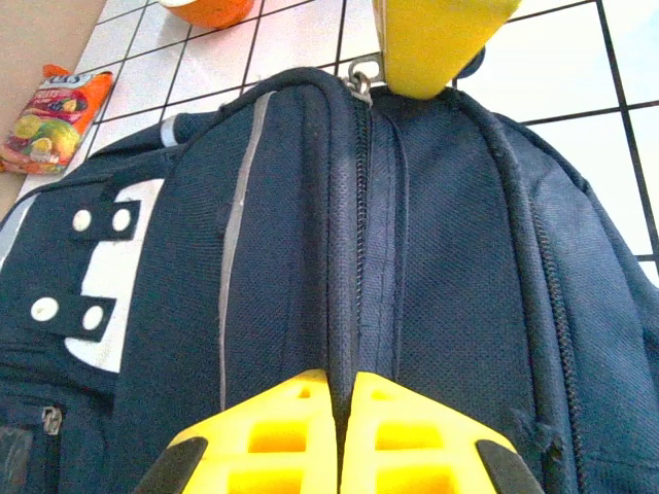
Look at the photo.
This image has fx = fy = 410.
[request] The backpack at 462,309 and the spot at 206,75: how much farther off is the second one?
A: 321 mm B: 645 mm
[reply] A
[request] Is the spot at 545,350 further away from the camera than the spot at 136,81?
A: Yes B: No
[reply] B
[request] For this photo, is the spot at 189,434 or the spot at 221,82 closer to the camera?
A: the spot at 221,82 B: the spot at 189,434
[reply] B
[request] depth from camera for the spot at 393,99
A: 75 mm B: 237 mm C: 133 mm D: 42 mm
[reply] C
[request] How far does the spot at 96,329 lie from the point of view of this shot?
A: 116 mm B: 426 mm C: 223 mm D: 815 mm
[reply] C
